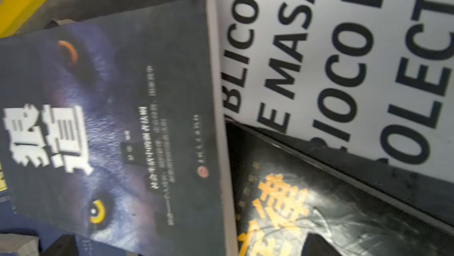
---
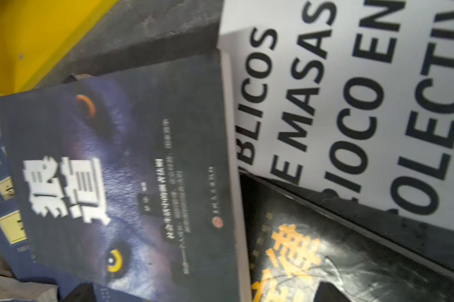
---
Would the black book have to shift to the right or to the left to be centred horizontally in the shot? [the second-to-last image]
Right
